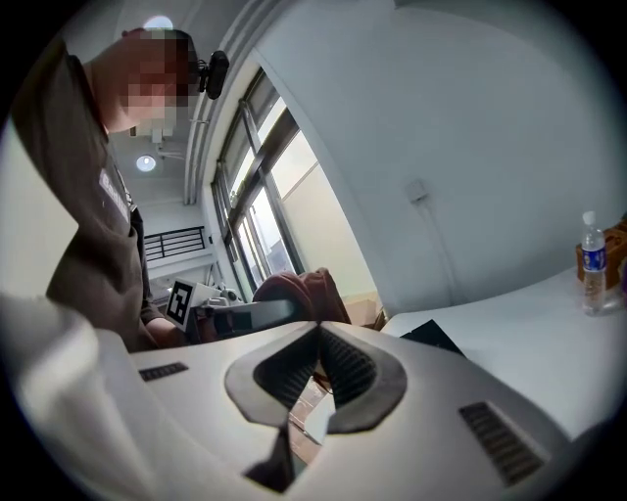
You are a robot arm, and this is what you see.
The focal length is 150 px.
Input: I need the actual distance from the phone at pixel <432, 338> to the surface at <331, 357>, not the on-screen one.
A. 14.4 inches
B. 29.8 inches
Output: A. 14.4 inches
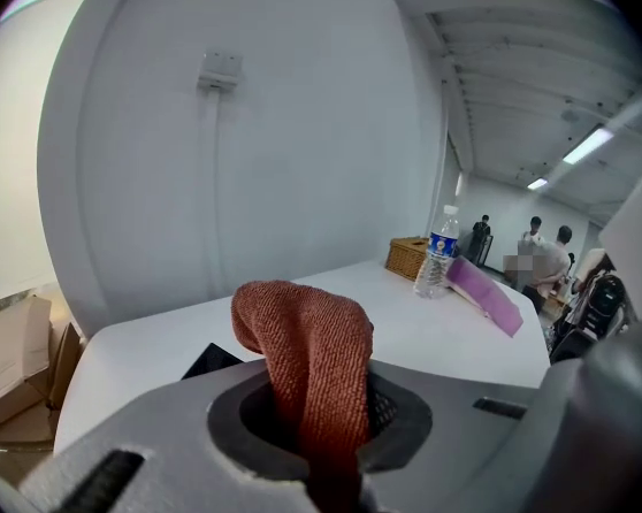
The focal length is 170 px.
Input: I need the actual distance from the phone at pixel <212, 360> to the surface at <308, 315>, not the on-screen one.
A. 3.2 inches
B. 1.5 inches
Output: A. 3.2 inches
